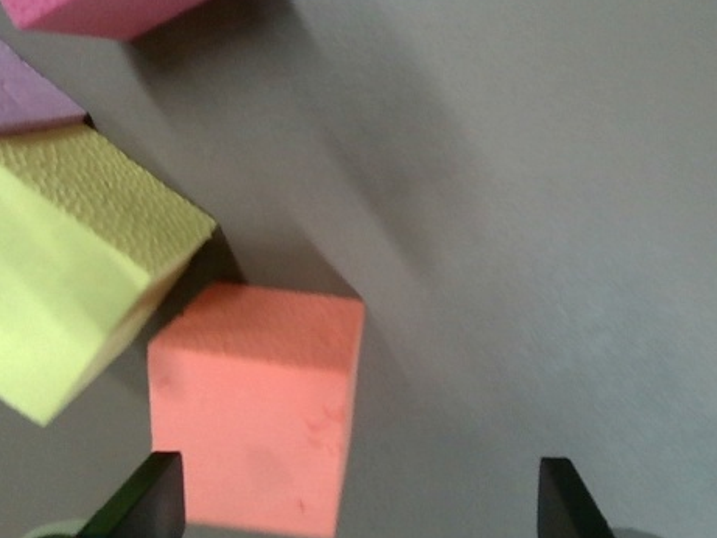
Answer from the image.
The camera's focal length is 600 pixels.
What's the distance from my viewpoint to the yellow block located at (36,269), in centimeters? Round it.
Approximately 18 centimetres.

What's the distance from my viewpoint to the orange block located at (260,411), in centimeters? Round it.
Approximately 18 centimetres.

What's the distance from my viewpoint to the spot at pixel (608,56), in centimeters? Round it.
Approximately 20 centimetres.

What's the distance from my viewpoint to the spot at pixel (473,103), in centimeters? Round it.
Approximately 21 centimetres.

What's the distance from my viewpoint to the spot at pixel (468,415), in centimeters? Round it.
Approximately 25 centimetres.

